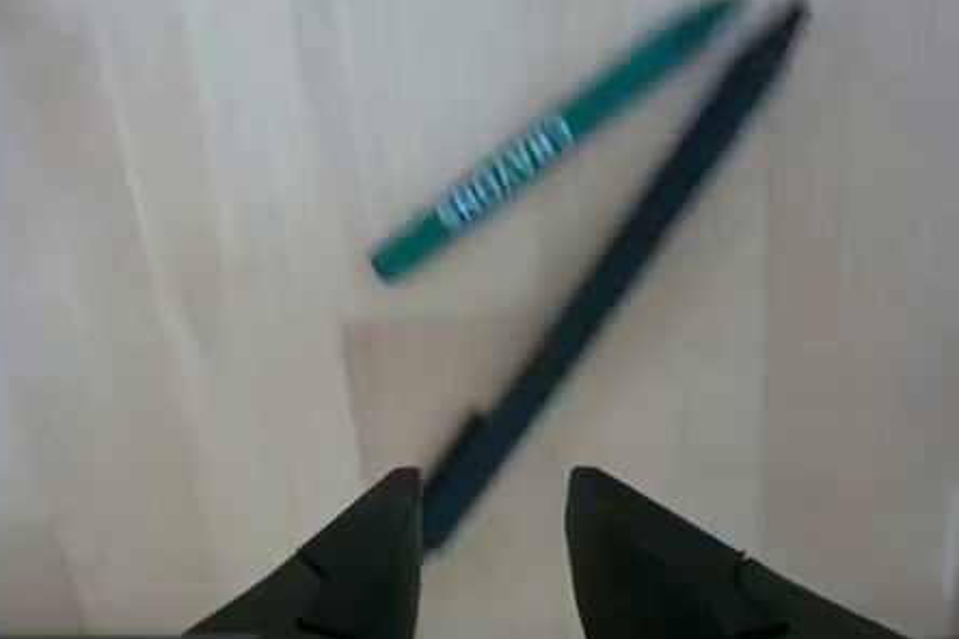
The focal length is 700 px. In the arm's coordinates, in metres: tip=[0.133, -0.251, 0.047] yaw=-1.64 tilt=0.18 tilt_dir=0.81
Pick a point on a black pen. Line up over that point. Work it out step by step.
Black pen: pixel (629, 253)
Where the gripper would land: (506, 418)
Offset right in the image ~ 0.025 m
Offset up in the image ~ 0.038 m
Image right, in the arm's axes = (cos(yaw), sin(yaw)) = (cos(-1.64), sin(-1.64)) = (-0.069, -0.998)
Image up, in the arm's axes = (-sin(yaw), cos(yaw)) = (0.998, -0.069)
Move = offset right * image right + offset up * image up = 0.025 * (-0.069, -0.998) + 0.038 * (0.998, -0.069) = (0.036, -0.028) m
New position = tip + move = (0.133, -0.251) + (0.036, -0.028) = (0.169, -0.279) m
Length of the move = sqrt(0.036**2 + (-0.028)**2) = 0.046 m
Lined up already (within 0.02 m)? 0.046 >= 0.02, so no
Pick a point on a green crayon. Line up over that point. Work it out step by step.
Green crayon: pixel (543, 145)
Where the gripper would land: (506, 418)
Offset right in the image ~ 0.007 m
Offset up in the image ~ 0.060 m
Image right, in the arm's axes = (cos(yaw), sin(yaw)) = (cos(-1.64), sin(-1.64)) = (-0.069, -0.998)
Image up, in the arm's axes = (-sin(yaw), cos(yaw)) = (0.998, -0.069)
Move = offset right * image right + offset up * image up = 0.007 * (-0.069, -0.998) + 0.060 * (0.998, -0.069) = (0.059, -0.011) m
New position = tip + move = (0.133, -0.251) + (0.059, -0.011) = (0.192, -0.262) m
Length of the move = sqrt(0.059**2 + (-0.011)**2) = 0.060 m
Lined up already (within 0.02 m)? 0.060 >= 0.02, so no
